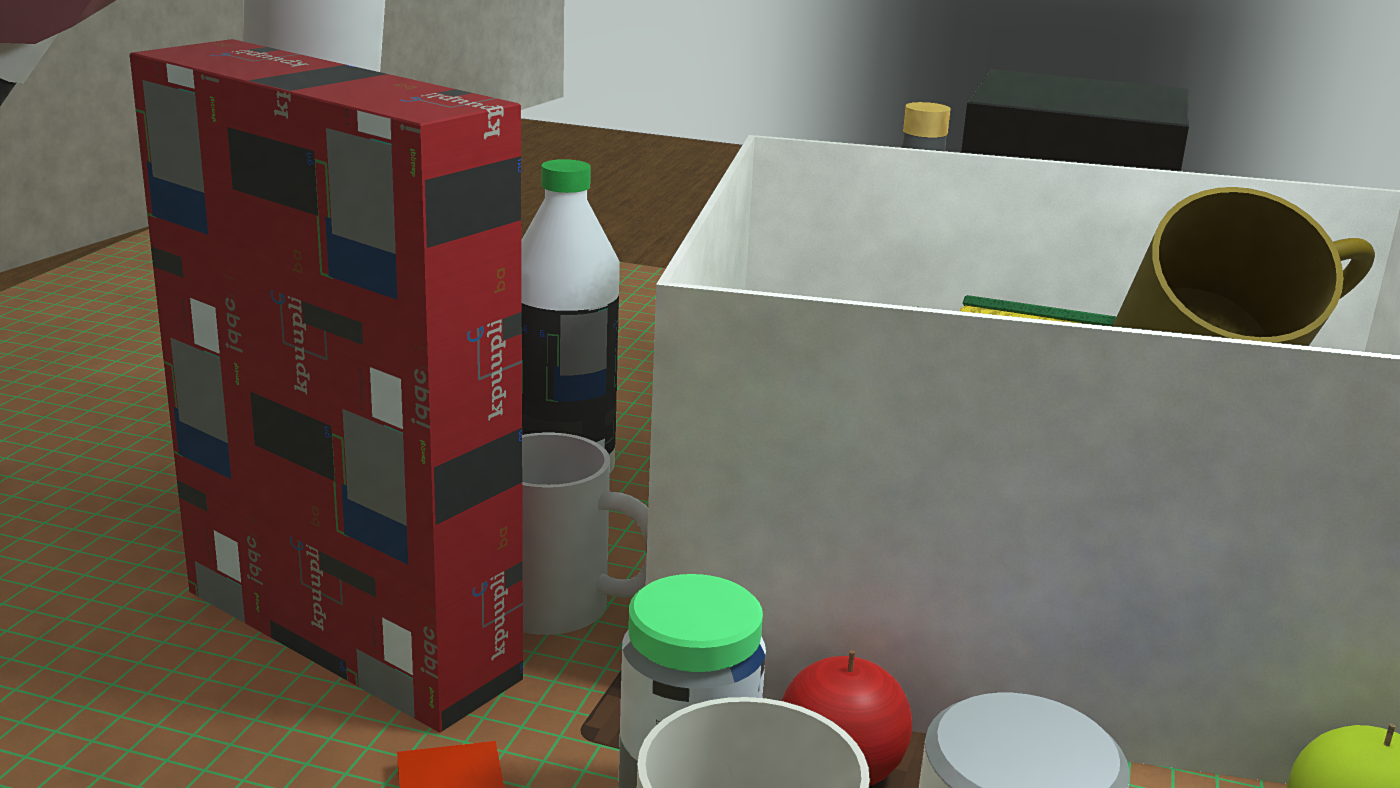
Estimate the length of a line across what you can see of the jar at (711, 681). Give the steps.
True size ≈ 5.9 cm
Edges: (621, 679), (762, 683)
Size in pixels = √((762 - 621)² + (683 - 679)²) = 141 px
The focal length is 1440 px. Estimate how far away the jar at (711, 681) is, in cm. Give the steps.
Depth = focal length × true size / size in pixels = 1440 × 5.9 / 141 = 60.3 cm
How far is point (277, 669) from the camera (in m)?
0.739
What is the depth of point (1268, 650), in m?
0.665
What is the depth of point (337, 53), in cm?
76.9
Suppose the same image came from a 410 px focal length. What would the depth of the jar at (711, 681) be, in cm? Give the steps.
Depth = focal length × true size / size in pixels = 410 × 5.9 / 141 = 17.2 cm
